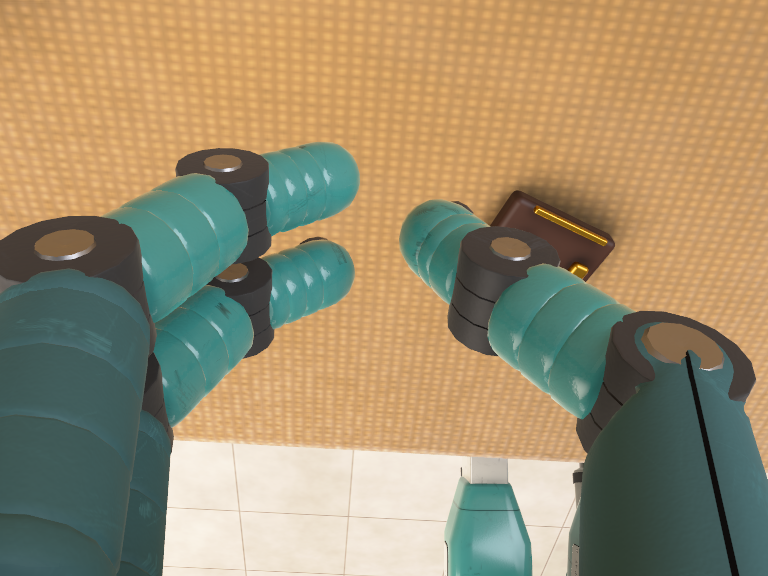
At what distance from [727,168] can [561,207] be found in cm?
7.0

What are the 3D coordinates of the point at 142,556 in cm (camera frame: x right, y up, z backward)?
(-2.9, -3.2, -6.9)

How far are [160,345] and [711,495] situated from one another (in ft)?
0.265

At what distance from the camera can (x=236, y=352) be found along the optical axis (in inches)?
4.21

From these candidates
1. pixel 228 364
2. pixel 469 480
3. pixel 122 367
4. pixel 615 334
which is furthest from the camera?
pixel 469 480

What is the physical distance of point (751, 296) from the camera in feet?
0.919

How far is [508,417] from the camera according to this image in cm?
32.9

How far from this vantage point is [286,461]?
1.542m

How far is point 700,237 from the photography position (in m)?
0.261

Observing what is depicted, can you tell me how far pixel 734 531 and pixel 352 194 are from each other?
84 millimetres

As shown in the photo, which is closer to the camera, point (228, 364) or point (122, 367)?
point (122, 367)

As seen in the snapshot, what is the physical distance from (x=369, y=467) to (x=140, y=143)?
1.430 metres

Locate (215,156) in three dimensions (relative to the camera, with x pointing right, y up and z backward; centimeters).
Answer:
(-3.0, 2.4, -10.3)

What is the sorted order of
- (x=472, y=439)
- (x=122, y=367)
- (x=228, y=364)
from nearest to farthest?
1. (x=122, y=367)
2. (x=228, y=364)
3. (x=472, y=439)

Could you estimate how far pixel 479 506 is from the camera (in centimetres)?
77.3

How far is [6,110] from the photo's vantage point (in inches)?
9.02

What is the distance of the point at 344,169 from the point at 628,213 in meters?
0.184

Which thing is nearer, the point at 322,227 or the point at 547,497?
the point at 322,227

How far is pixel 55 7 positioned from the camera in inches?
8.18

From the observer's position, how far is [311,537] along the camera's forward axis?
1745mm

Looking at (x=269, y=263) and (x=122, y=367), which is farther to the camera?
(x=269, y=263)

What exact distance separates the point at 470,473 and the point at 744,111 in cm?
65.0

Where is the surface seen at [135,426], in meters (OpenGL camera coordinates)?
(-0.027, -0.015, -0.062)
